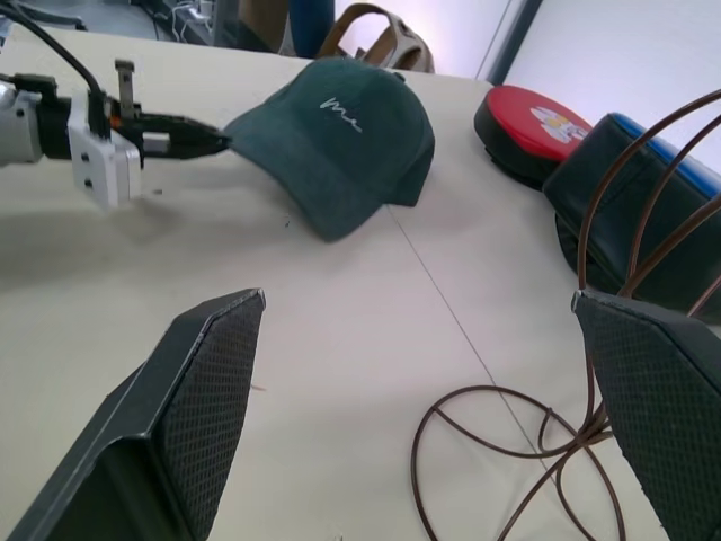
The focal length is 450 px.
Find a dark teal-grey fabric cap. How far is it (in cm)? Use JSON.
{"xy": [344, 135], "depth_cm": 43.7}
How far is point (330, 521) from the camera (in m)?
0.266
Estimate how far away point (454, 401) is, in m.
0.354
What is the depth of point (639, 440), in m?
0.080
